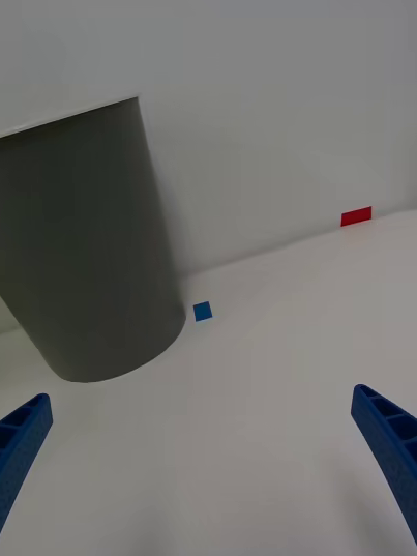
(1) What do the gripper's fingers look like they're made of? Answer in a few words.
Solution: Blue plastic
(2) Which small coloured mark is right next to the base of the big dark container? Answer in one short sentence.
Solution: The blue square is next to the base of the container.
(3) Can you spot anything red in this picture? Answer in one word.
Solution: Yes
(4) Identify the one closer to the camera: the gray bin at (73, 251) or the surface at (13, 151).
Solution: Weighing the gray bin at (73, 251) against the surface at (13, 151) for camera distance, the nearer is the surface at (13, 151).
